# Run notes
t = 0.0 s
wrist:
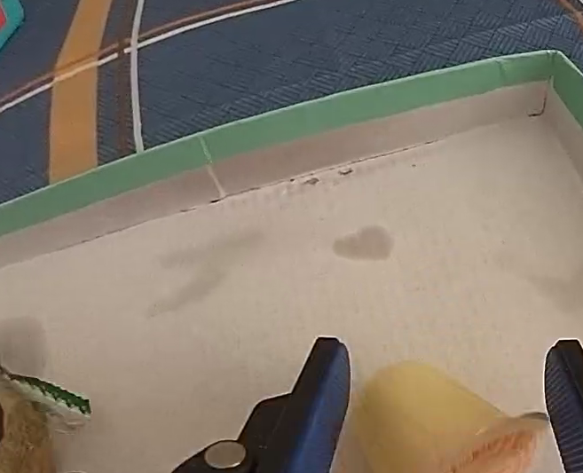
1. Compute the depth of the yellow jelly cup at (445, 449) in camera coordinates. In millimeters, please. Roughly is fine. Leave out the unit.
101
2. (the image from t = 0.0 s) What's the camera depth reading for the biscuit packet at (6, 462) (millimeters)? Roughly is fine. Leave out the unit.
144
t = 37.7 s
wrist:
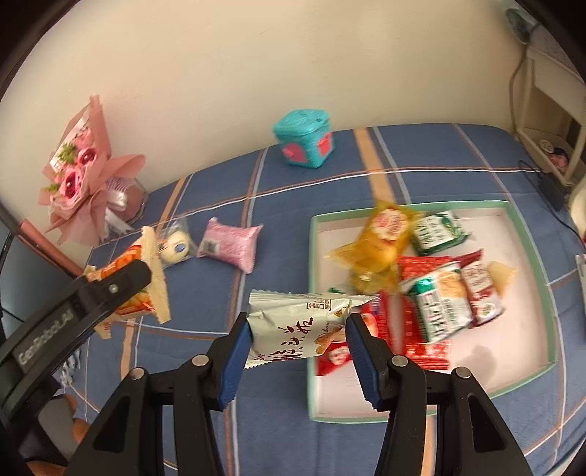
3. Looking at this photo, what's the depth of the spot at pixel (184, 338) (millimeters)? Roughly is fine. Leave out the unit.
276
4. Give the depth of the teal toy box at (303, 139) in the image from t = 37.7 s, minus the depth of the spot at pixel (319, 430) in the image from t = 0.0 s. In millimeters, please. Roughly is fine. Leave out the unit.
221
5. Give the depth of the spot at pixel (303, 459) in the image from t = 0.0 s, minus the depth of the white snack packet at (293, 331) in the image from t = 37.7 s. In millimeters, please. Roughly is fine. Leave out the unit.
-23
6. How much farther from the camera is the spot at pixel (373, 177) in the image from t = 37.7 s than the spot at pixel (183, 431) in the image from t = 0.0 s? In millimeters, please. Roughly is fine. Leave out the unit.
157
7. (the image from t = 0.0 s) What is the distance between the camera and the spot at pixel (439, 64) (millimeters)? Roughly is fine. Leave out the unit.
199
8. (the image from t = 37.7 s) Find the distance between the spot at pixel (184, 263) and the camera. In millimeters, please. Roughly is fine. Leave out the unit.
344
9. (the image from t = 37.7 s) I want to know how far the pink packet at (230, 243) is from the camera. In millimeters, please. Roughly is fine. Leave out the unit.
291
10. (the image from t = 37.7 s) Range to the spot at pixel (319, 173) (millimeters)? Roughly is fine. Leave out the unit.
356
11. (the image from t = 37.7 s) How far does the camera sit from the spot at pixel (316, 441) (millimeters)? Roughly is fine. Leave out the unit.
176
